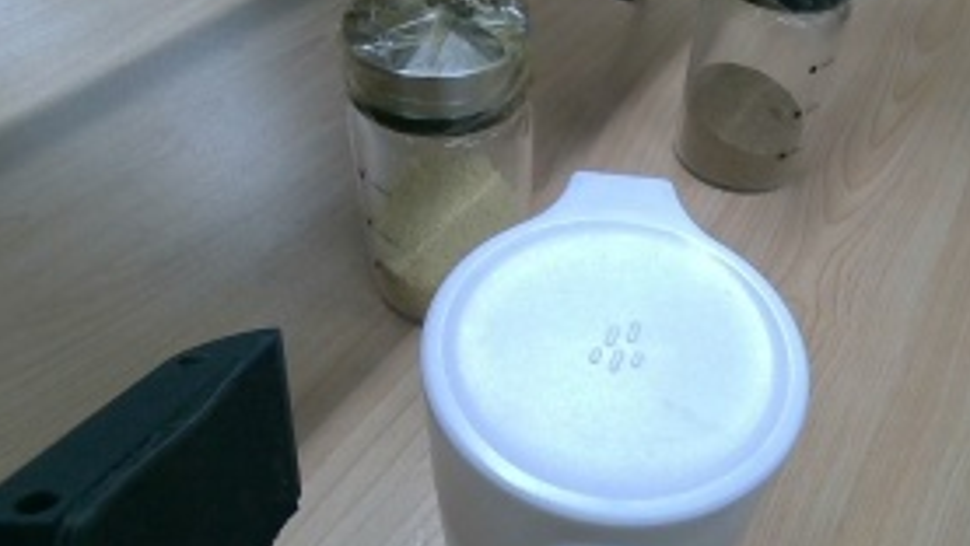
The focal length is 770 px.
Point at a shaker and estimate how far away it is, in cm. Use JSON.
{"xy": [611, 467], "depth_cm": 15.2}
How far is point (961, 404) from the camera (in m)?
0.37
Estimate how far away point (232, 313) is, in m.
0.37
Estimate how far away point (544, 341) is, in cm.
16.7
